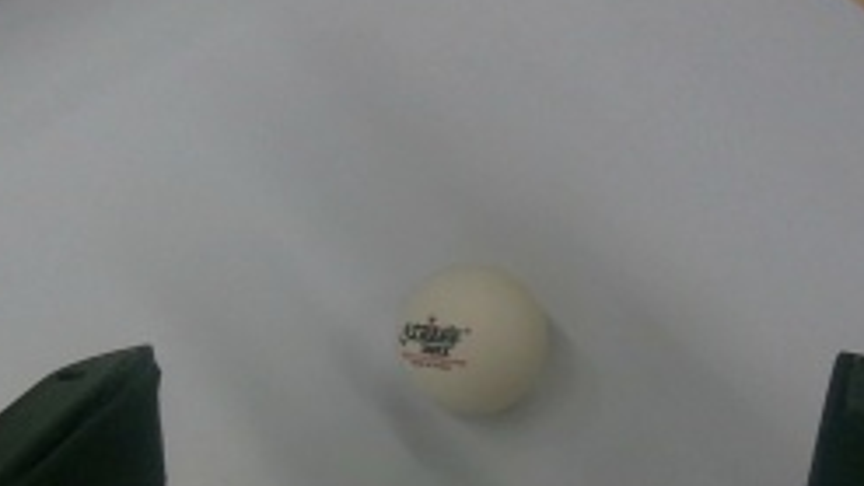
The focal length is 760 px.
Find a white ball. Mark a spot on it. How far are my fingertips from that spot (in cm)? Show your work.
Where the fingertips would meet: at (468, 389), depth ≈ 11.2 cm
White ball: at (470, 340), depth ≈ 18.4 cm
Ahead = object depth - fingertip depth = 18.4 - 11.2 = 7.2 cm
Right of the fingertips ≈ 0.6 cm
Down from the fingertips ≈ -0.8 cm
Total distance = sqrt(ahead^2 + right^2 + down^2) = sqrt(7.2^2 + 0.6^2 + (-0.8)^2) = 7.3 cm
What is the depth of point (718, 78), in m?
0.263
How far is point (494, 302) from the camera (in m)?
0.187
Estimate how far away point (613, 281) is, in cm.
23.5
